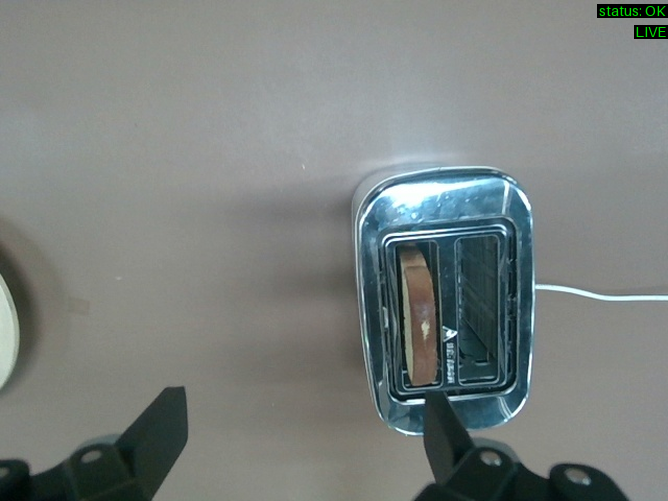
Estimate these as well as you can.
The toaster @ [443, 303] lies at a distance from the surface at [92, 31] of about 0.510 m.
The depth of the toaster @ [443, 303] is 0.357 m.
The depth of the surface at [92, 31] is 0.477 m.
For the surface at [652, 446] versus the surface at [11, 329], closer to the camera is the surface at [11, 329].
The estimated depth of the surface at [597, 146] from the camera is 0.500 m.
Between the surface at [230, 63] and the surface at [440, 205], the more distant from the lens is the surface at [230, 63].
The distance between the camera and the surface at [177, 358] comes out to 0.570 m.
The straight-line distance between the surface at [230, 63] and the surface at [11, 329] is 0.436 m.
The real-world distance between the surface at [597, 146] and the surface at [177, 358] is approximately 0.623 m.
